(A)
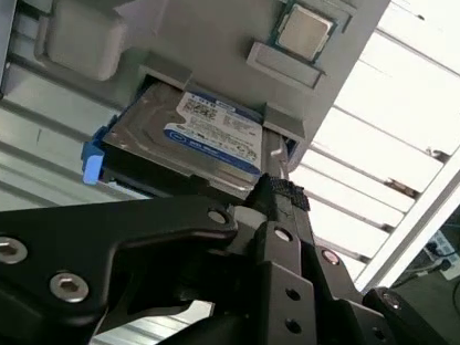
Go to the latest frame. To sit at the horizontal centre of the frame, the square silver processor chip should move left.
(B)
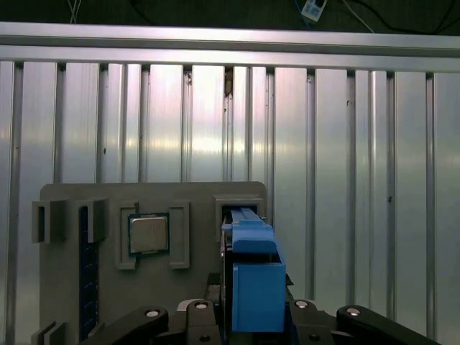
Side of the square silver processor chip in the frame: left.
